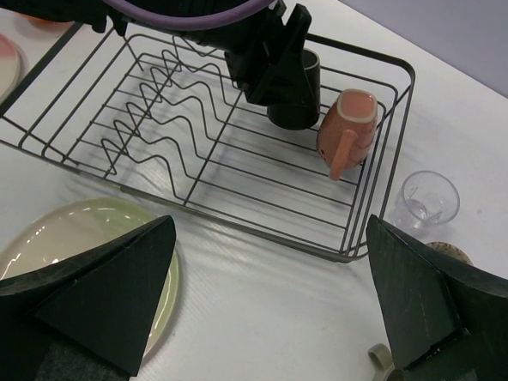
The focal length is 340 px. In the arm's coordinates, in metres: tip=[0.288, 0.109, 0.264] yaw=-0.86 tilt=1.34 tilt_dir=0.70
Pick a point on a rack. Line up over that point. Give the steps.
Rack: pixel (146, 116)
Spot straight below the gripper: (272, 301)
Error right in the picture: about -0.184 m
Error up in the picture: about 0.247 m
Picture right, in the arm's axes = (cos(yaw), sin(yaw)) = (cos(-0.86), sin(-0.86)) = (0.652, -0.758)
Picture up, in the arm's axes = (-sin(yaw), cos(yaw)) = (0.758, 0.652)
Move = error right * picture right + error up * picture up = -0.184 * (0.652, -0.758) + 0.247 * (0.758, 0.652) = (0.067, 0.301) m
Goal = tip + move = (0.288, 0.109) + (0.067, 0.301) = (0.355, 0.410) m
Distance to move = sqrt(0.067^2 + 0.301^2) = 0.308 m
Lined up before the move (within 0.02 m)? 0.308 >= 0.02, so no
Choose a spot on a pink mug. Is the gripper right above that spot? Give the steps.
Pink mug: pixel (347, 128)
Spot straight below the gripper: (272, 301)
Error right in the picture: about 0.078 m
Error up in the picture: about 0.165 m
Picture right, in the arm's axes = (cos(yaw), sin(yaw)) = (cos(-0.86), sin(-0.86)) = (0.652, -0.758)
Picture up, in the arm's axes = (-sin(yaw), cos(yaw)) = (0.758, 0.652)
Move = error right * picture right + error up * picture up = 0.078 * (0.652, -0.758) + 0.165 * (0.758, 0.652) = (0.176, 0.048) m
Goal = tip + move = (0.288, 0.109) + (0.176, 0.048) = (0.464, 0.157) m
Distance to move = sqrt(0.176^2 + 0.048^2) = 0.182 m
Lined up (within 0.02 m)? 0.182 >= 0.02, so no
